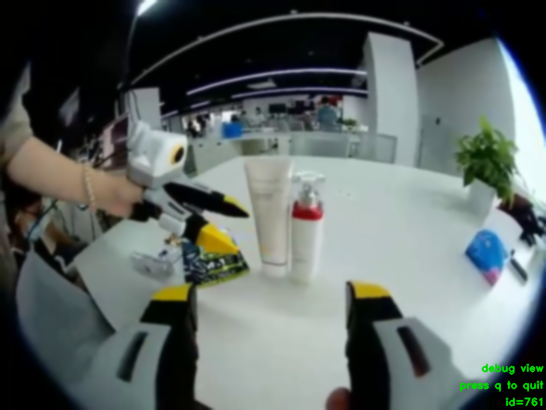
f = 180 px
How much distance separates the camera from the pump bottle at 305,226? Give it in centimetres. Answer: 21.4 cm
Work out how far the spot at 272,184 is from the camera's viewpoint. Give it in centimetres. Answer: 21.4 cm
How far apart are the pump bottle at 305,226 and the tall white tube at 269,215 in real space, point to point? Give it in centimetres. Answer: 4.8 cm
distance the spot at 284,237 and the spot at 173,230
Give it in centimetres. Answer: 14.4 cm
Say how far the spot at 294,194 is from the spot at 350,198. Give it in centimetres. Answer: 37.4 cm
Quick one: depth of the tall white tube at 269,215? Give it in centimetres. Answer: 22.8 cm
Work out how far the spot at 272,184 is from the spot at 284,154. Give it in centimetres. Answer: 227.1 cm
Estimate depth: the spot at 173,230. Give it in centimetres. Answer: 18.7 cm
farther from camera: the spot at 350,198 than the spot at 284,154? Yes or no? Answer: no
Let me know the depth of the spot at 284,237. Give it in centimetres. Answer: 24.2 cm
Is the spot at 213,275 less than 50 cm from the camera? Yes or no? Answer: yes
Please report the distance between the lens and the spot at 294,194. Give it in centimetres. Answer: 21.6 cm
